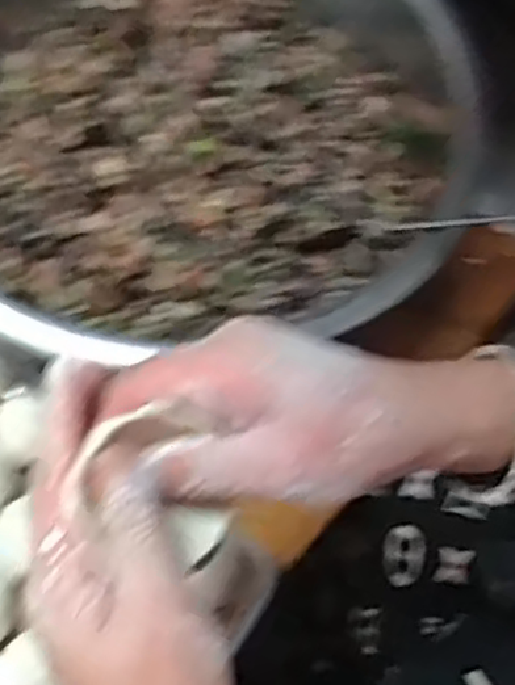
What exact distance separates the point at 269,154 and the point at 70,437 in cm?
29.6

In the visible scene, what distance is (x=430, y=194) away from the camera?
23.26 inches

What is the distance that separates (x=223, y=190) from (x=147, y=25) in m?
0.17

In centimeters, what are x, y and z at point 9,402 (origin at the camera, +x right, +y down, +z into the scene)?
(-15.4, 3.7, 56.5)

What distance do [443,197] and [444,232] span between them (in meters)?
0.08

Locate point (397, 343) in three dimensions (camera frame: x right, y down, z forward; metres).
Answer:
(0.102, 0.000, 0.672)

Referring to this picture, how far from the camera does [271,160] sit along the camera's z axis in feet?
1.86

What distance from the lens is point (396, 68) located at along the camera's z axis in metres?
0.69

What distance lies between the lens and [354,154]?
575mm

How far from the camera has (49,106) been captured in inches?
23.39

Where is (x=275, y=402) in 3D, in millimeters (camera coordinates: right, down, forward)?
(6, 21, 319)

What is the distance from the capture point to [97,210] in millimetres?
559

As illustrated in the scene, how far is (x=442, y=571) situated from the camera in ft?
1.95

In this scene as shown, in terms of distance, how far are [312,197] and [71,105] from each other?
0.564 feet

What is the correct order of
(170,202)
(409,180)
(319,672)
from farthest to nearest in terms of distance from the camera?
(319,672)
(409,180)
(170,202)

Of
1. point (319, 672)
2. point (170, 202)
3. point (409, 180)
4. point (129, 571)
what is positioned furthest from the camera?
point (319, 672)

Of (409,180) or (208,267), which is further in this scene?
(409,180)

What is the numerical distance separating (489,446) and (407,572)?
0.942ft

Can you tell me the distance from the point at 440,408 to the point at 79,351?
218 millimetres

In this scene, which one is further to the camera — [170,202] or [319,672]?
[319,672]

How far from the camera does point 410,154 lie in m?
0.68

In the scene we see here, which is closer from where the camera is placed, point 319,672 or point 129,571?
point 129,571

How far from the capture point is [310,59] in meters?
0.61
